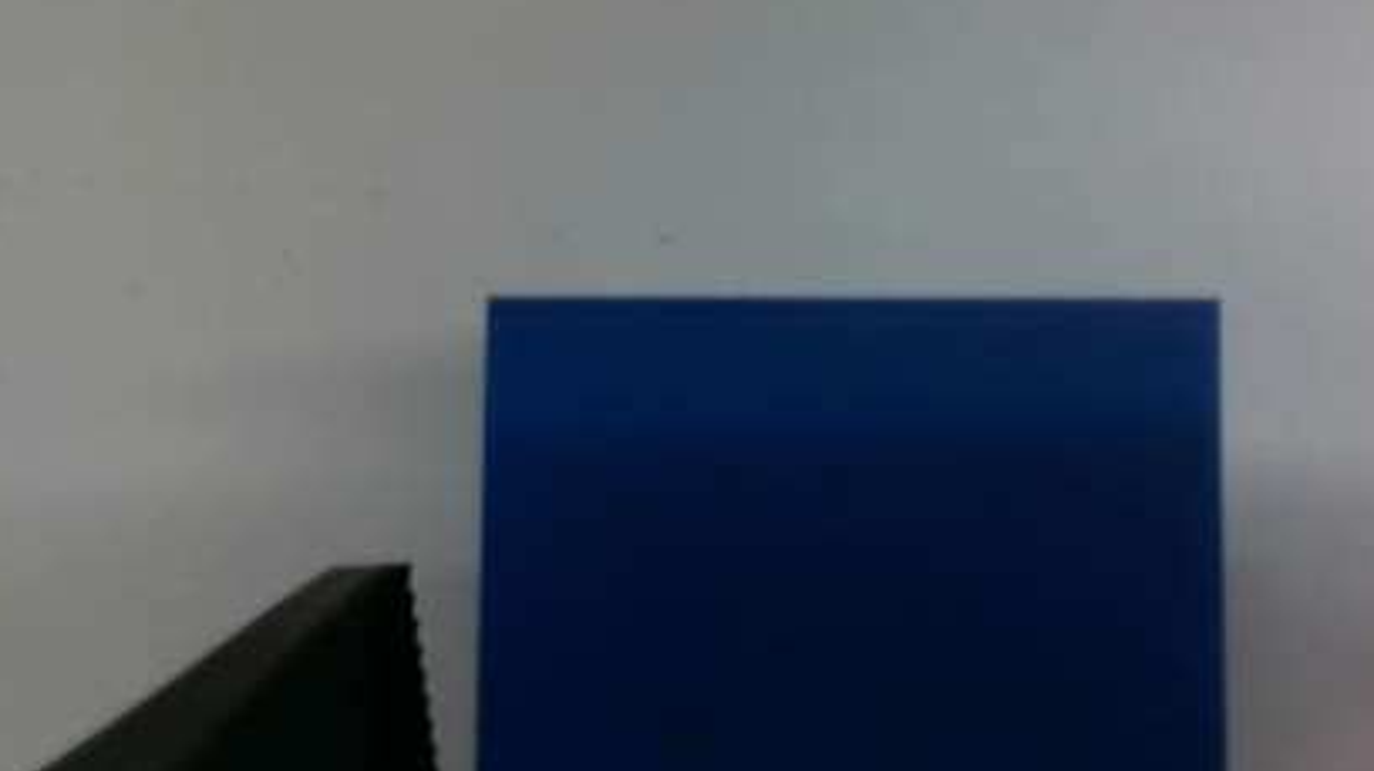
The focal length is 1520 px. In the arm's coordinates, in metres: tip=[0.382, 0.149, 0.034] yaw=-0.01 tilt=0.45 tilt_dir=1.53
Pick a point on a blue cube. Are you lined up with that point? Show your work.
Blue cube: pixel (850, 567)
Spot straight below the gripper: (946, 680)
Gap right in the image ≈ -0.007 m
Gap up in the image ≈ 0.011 m
Image right, in the arm's axes = (cos(yaw), sin(yaw)) = (cos(-0.01), sin(-0.01)) = (1.000, -0.010)
Image up, in the arm's axes = (-sin(yaw), cos(yaw)) = (0.010, 1.000)
Move = gap right * image right + gap up * image up = -0.007 * (1.000, -0.010) + 0.011 * (0.010, 1.000) = (-0.007, 0.011) m
New position = tip + move = (0.382, 0.149) + (-0.007, 0.011) = (0.375, 0.160) m
Length of the move = sqrt((-0.007)^2 + 0.011^2) = 0.013 m
Lined up (within 0.02 m)? 0.013 < 0.02, so yes
